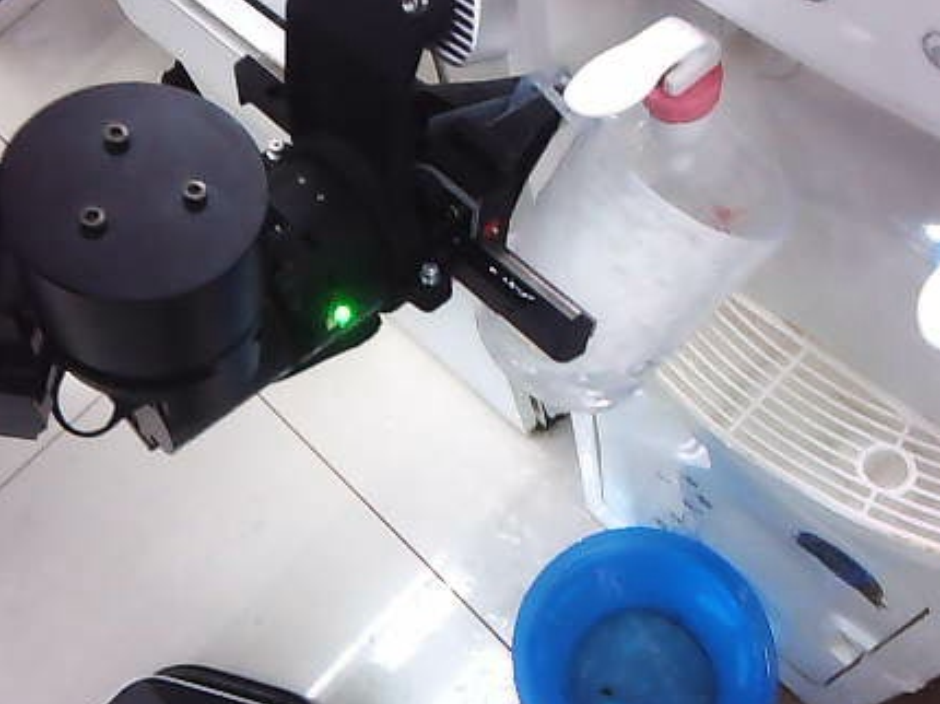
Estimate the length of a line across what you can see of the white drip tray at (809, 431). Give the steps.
Real span ≈ 5.9 cm
Edges: (808, 496), (882, 393)
Span in the image = √((882 - 808)² + (496 - 393)²) = 127 px
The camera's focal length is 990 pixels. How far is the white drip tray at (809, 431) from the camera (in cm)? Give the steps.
Distance from the camera = focal length · real span / span in the image = 990 · 5.9 / 127 = 46.0 cm
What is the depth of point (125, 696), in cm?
104.8
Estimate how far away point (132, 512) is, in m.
1.188
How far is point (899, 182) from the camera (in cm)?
32.7
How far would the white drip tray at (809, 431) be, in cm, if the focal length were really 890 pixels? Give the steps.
Distance from the camera = focal length · real span / span in the image = 890 · 5.9 / 127 = 41.3 cm
